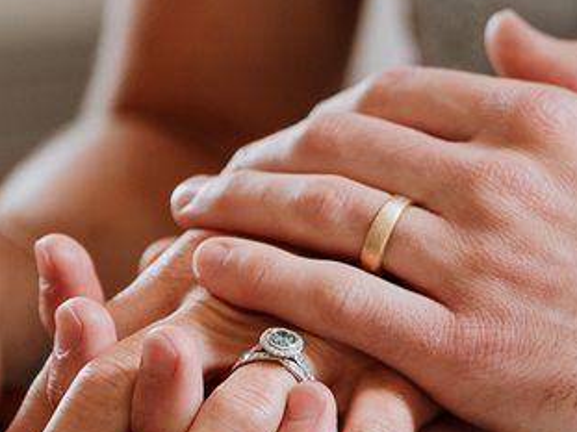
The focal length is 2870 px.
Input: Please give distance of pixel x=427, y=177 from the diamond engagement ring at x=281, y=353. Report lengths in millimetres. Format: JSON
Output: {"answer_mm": 70}
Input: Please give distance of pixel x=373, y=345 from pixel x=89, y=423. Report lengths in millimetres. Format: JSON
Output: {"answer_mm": 84}
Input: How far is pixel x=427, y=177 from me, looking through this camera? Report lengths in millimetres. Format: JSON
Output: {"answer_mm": 818}
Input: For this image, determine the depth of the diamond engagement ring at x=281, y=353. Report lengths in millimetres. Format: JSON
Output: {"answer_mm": 796}
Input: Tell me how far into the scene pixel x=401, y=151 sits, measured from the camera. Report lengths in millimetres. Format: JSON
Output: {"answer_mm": 825}
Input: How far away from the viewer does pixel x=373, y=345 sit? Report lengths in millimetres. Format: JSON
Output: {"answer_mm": 801}
